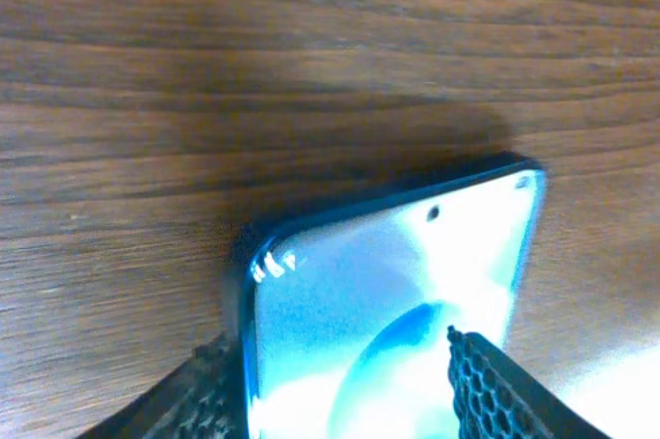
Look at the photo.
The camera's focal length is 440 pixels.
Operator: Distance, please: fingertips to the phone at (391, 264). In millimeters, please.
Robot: 22 mm
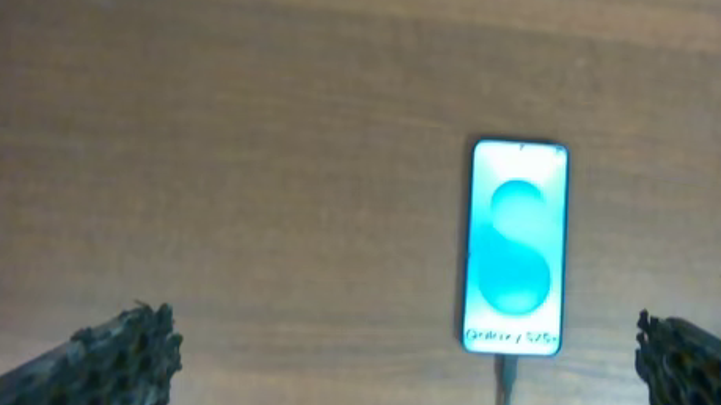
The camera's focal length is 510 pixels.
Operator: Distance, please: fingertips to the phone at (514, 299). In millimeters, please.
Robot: 302 mm
